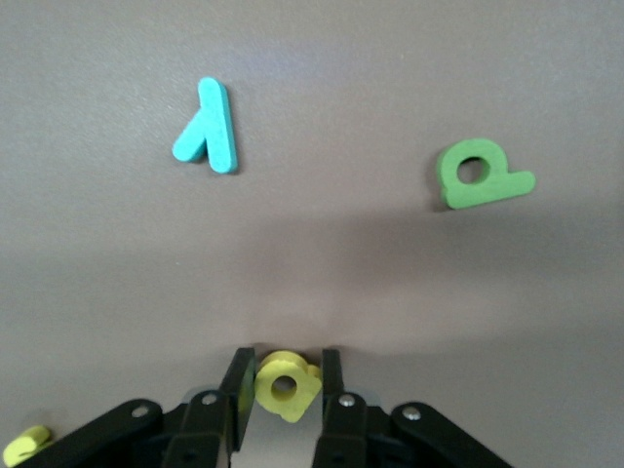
- pixel <40, 339> camera depth (inches): 6.6
- nearer the camera, pixel <506, 39> or pixel <203, 349>: pixel <506, 39>
- pixel <500, 283> z-depth (inches): 6.0
- pixel <500, 283>–pixel <155, 136> distance (inches): 5.9
- pixel <155, 136> depth (from camera) (inches): 5.9
- camera-to-pixel <19, 176> distance (inches): 6.2
